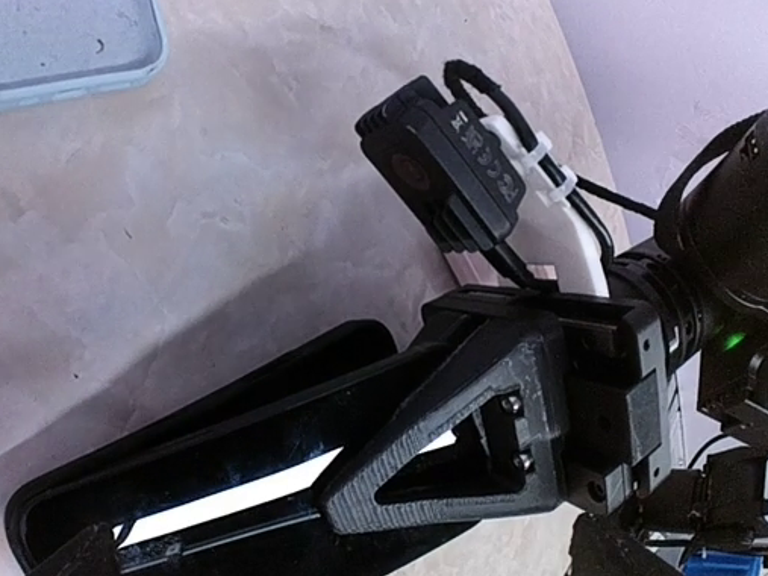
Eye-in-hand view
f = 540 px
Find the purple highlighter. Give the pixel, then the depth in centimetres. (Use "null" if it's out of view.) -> null
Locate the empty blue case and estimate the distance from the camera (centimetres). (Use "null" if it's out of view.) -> column 49, row 3, 14.6 centimetres
